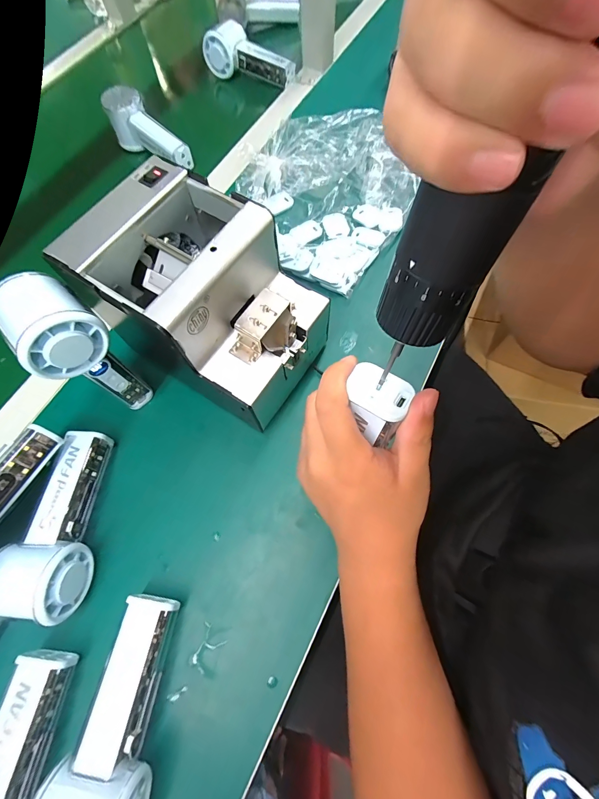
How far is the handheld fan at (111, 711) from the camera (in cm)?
24.2
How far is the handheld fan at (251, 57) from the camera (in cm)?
54.2
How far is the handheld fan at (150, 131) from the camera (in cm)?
47.7
